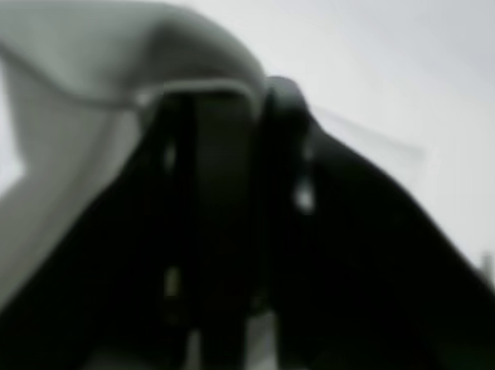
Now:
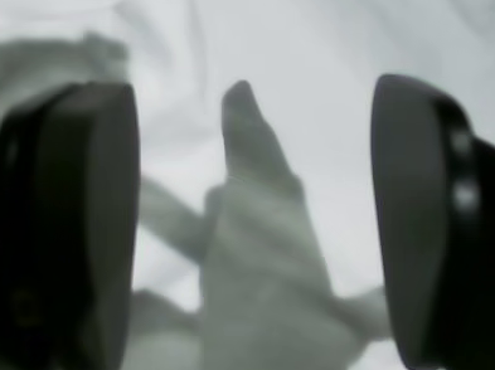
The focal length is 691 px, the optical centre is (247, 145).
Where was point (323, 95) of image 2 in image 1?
out of view
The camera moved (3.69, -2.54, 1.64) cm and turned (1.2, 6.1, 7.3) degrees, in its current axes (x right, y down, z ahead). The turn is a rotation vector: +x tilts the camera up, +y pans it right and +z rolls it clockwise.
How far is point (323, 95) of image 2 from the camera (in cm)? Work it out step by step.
Match in image 1: out of view, so can't triangulate
Depth by eye: about 21.4 cm
